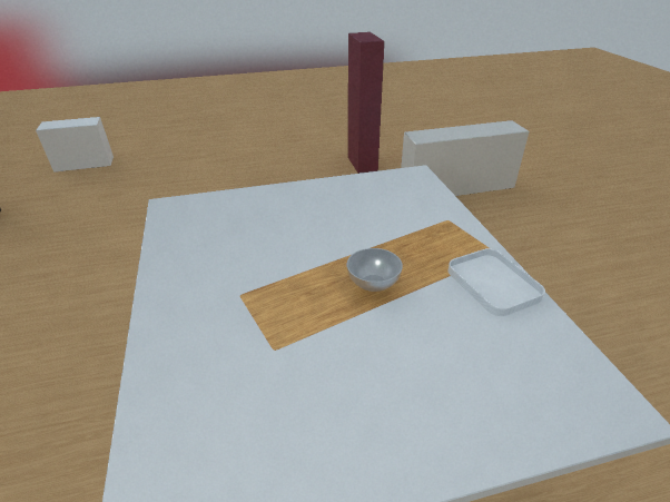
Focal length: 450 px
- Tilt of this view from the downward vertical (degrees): 54
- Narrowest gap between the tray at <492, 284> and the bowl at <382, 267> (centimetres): 14.0
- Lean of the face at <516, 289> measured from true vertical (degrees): 90
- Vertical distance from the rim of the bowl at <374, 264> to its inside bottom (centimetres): 5.9
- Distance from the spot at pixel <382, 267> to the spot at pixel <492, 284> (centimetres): 28.4
